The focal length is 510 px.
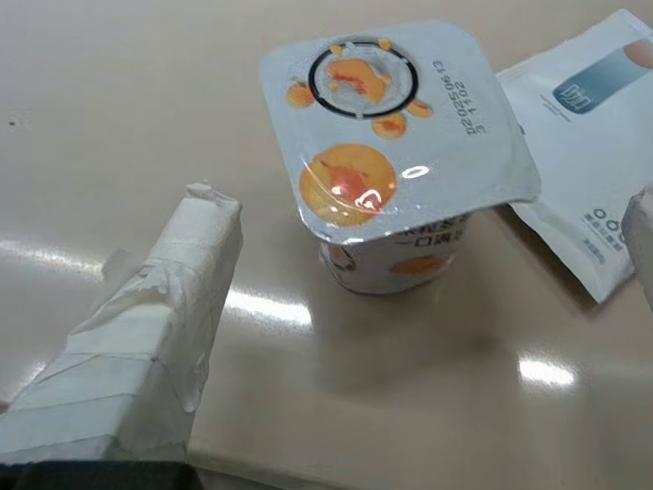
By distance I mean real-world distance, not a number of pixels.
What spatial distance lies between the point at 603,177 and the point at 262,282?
131 mm

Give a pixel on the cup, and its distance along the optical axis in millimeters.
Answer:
[389,154], 123 millimeters

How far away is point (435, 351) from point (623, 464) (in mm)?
65

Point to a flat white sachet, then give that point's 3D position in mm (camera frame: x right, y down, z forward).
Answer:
[643,138], at (127, -43, 192)

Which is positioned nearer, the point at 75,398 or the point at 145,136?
the point at 75,398

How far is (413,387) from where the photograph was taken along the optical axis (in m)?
0.158

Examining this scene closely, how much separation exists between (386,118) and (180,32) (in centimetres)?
14.8

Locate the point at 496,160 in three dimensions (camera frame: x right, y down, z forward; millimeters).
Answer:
(42, -21, 124)

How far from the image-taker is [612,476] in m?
0.143

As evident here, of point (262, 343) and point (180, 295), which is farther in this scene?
point (262, 343)

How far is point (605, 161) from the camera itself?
0.187 meters

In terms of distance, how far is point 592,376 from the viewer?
156 mm

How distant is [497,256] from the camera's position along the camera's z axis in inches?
6.96

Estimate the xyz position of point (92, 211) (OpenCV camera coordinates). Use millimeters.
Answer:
(-82, -12, 193)

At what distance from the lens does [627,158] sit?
0.615 ft

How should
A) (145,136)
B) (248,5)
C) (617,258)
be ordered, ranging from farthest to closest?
(248,5) → (145,136) → (617,258)

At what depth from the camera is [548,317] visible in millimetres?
166

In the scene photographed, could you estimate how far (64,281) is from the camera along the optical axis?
181mm

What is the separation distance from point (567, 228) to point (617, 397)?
58 mm
